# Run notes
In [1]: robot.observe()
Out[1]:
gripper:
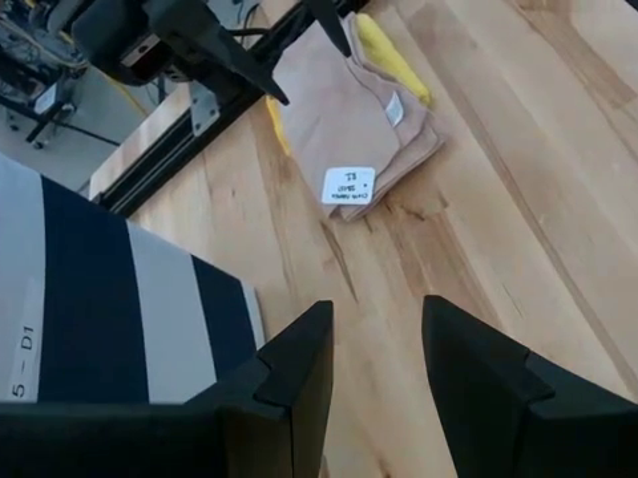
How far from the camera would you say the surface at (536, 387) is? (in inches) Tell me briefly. Depth: 2.4 inches.
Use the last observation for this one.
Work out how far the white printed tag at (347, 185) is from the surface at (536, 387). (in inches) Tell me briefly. Best guess: 13.4 inches.
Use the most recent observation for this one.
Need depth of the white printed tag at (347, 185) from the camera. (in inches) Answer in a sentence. It's roughly 15.4 inches from the lens.
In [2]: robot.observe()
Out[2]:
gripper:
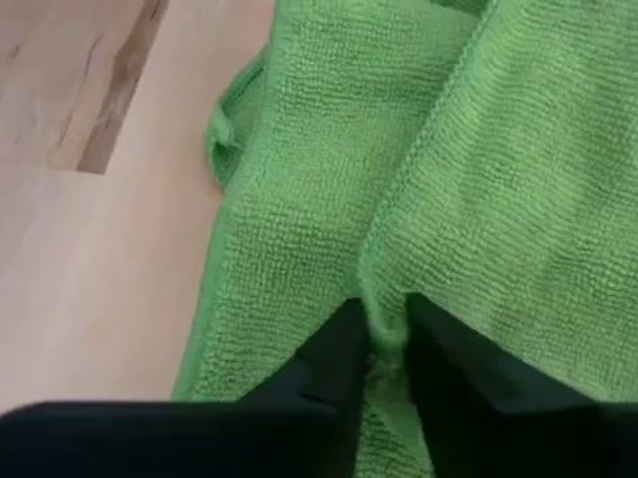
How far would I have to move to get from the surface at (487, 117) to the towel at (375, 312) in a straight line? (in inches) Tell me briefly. Just about 2.4 inches.
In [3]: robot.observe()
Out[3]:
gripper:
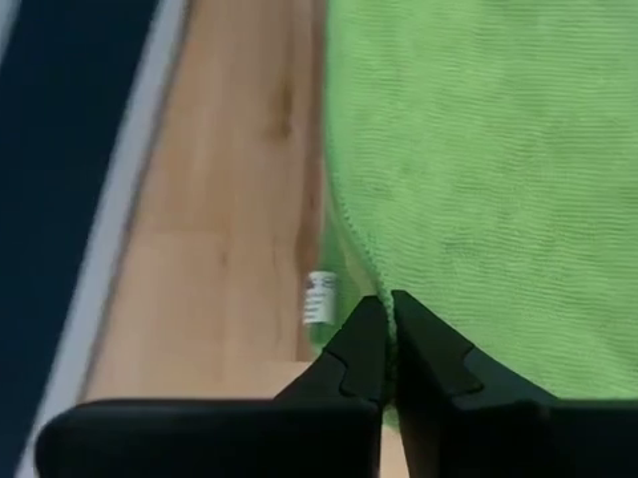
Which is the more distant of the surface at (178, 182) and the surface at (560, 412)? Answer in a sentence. The farther one is the surface at (178, 182).
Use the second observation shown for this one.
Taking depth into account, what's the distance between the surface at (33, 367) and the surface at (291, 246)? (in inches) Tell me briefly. Approximately 2.9 inches.
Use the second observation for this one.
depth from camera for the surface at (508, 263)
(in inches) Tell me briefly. Close to 4.1 inches.
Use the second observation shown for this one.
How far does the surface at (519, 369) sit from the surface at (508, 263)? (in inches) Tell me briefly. Around 1.7 inches, point to point.
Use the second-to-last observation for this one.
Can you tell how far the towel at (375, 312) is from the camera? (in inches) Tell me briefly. About 3.8 inches.
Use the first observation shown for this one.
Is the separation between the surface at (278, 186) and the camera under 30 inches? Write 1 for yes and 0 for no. 1
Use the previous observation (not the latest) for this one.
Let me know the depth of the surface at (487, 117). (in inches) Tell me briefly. Roughly 4.4 inches from the viewpoint.
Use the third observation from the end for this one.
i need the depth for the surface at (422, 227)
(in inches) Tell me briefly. Roughly 14.1 inches.
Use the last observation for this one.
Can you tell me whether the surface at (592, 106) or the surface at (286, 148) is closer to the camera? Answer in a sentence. The surface at (592, 106) is closest.
